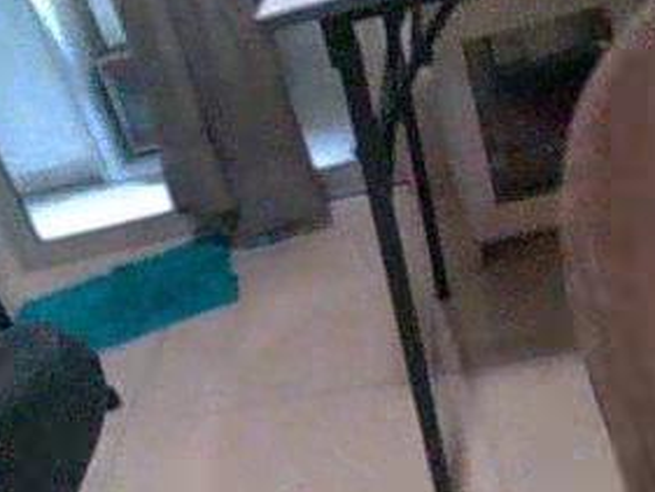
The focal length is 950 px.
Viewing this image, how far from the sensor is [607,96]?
23.93 inches

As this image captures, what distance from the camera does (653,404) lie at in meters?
0.50

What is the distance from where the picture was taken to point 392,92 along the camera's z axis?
1.14 m

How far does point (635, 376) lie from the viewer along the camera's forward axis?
513mm

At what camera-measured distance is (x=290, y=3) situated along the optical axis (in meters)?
0.91

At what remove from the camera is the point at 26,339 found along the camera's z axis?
0.10 metres

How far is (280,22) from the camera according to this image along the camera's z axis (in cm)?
90.5

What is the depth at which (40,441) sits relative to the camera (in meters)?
0.08

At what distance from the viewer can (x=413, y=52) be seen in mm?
1072
